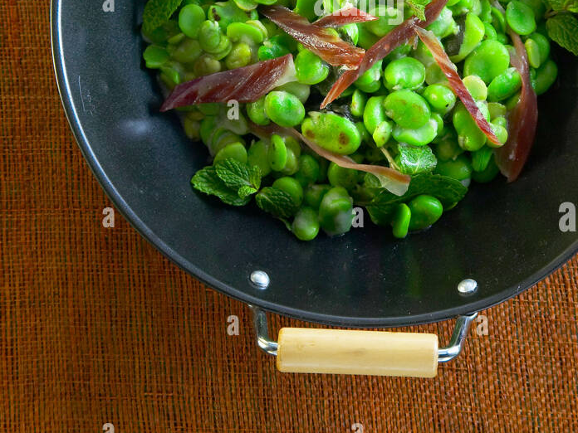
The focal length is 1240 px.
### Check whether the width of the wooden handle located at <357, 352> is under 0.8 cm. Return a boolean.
False

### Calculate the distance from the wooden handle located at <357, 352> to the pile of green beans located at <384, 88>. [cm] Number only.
12.3

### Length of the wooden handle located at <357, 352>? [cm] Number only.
7.0

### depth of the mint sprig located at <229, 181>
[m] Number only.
0.581

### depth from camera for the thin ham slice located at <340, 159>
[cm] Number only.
57.8

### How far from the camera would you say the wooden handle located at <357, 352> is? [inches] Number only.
21.1

